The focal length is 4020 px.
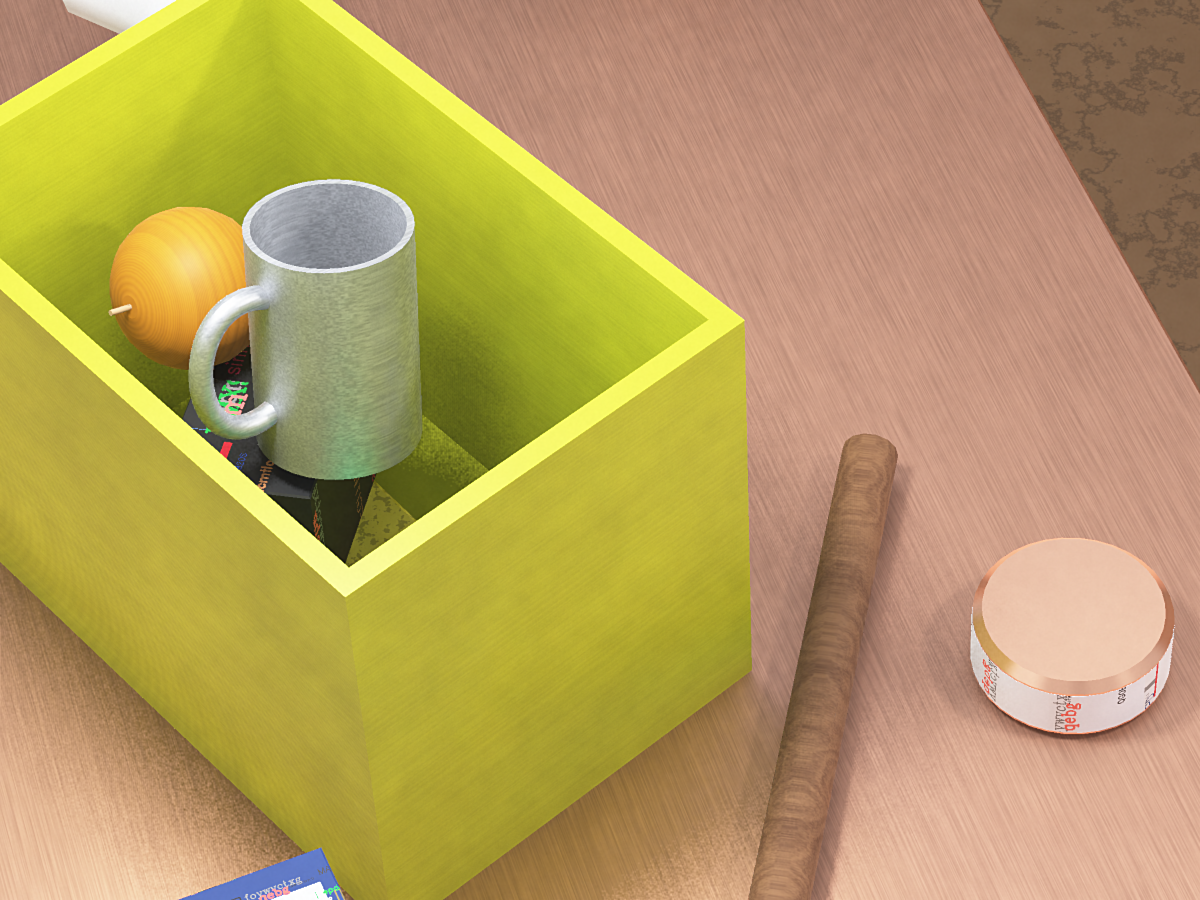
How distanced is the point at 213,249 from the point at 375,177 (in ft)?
0.304

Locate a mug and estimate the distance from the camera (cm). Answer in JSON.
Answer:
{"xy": [323, 332], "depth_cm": 159.7}

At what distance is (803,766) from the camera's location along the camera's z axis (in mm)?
1654

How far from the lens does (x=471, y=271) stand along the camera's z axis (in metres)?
1.699

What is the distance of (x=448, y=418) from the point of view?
5.908 ft

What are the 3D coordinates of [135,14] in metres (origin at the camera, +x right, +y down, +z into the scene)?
(-0.204, -0.192, 1.768)

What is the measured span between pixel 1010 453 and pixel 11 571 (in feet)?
1.466

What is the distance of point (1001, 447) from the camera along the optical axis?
5.897ft

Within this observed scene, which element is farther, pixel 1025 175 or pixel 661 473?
pixel 1025 175

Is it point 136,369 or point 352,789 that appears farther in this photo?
point 136,369

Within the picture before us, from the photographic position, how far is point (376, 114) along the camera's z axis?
168.8 cm

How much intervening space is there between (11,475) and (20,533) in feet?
0.138

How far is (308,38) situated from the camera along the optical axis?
1.699 meters

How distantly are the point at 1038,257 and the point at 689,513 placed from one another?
1.096ft

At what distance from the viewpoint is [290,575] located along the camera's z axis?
150.4 cm

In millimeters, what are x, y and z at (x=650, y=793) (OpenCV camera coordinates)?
(21, 144, 1680)

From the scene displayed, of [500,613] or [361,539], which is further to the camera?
[361,539]

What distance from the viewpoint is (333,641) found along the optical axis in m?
1.507
